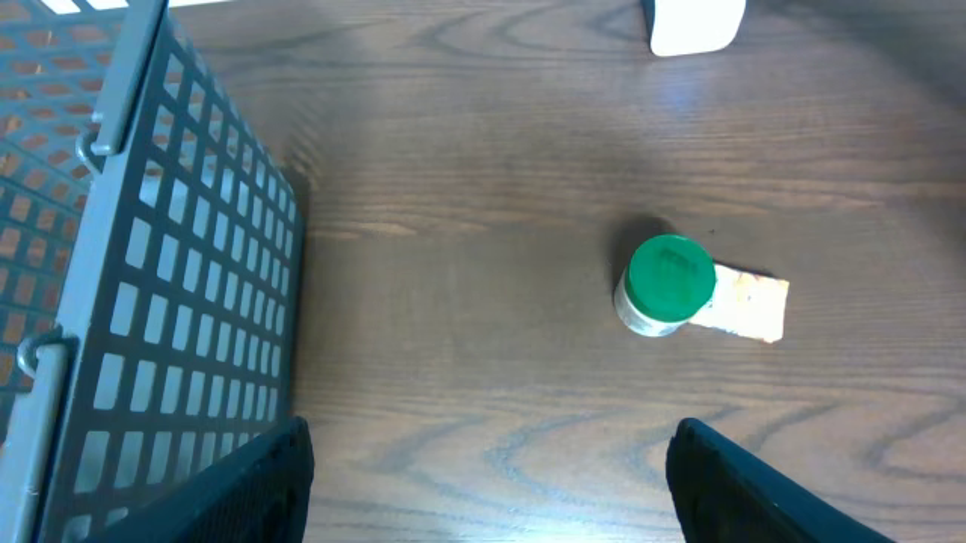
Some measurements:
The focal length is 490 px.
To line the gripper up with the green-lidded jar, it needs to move 13.5 centimeters to the right.
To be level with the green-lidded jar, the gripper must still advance 25.5 centimeters.
